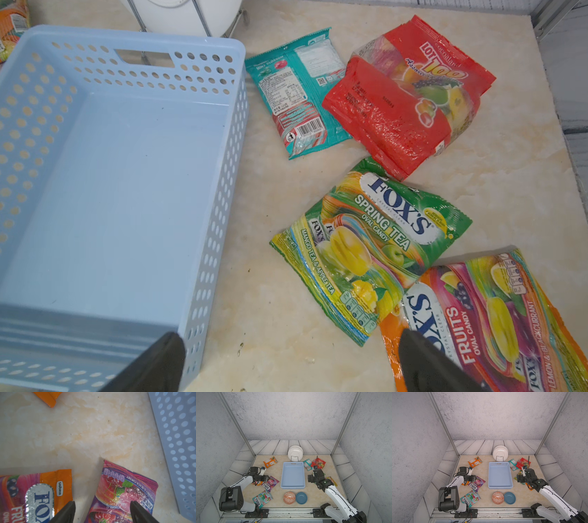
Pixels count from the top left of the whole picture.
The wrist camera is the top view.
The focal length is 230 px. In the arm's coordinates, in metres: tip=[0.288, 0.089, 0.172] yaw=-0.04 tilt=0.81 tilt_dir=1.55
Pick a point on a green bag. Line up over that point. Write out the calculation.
Green bag: at (372, 244)
Where the gripper would land: (295, 310)
Error right in the picture ≈ 0.080 m
Error up in the picture ≈ 0.061 m
Picture right, in the arm's axes = (cos(yaw), sin(yaw)) = (cos(-0.04), sin(-0.04)) = (0.999, -0.040)
Picture up, in the arm's axes = (-sin(yaw), cos(yaw)) = (0.040, 0.999)
Move = error right · picture right + error up · picture up = 0.080 · (0.999, -0.040) + 0.061 · (0.040, 0.999) = (0.082, 0.058) m
Target = tip + move = (0.288, 0.089) + (0.082, 0.058) = (0.370, 0.147) m
Distance to move = √(0.082² + 0.058²) = 0.100 m
Lined up to begin with (within 0.02 m)? 0.100 ≥ 0.02, so no
